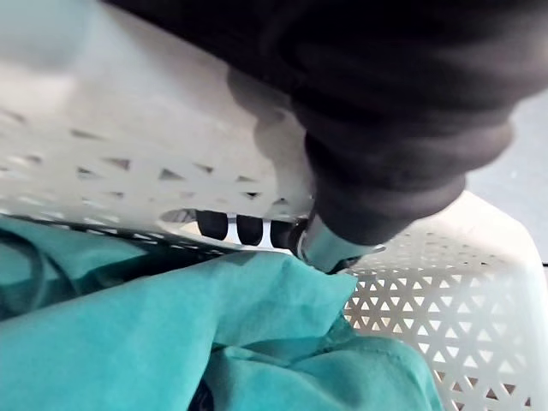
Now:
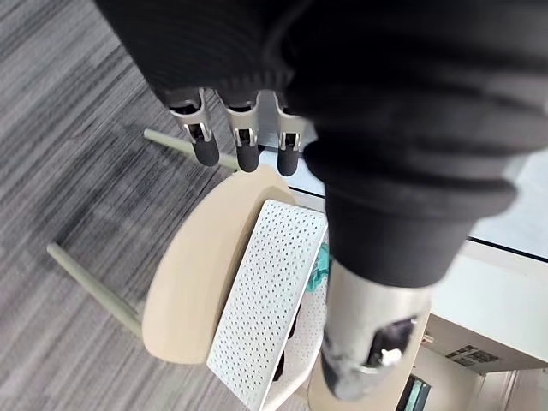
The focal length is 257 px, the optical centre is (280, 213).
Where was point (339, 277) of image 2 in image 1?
moved
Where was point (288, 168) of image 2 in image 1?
moved
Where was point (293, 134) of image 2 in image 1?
moved
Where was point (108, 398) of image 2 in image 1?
out of view
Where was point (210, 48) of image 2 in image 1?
on the gripper
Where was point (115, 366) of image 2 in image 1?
out of view
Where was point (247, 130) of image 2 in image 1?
moved
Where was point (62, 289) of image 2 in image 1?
out of view
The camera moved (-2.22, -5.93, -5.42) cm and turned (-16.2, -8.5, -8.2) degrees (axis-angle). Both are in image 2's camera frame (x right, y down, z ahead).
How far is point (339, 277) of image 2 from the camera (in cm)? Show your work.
In image 1: it moved, so can't triangulate
Depth ≈ 11.5 cm
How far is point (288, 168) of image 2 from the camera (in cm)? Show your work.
In image 1: it moved, so can't triangulate
Depth ≈ 21.0 cm
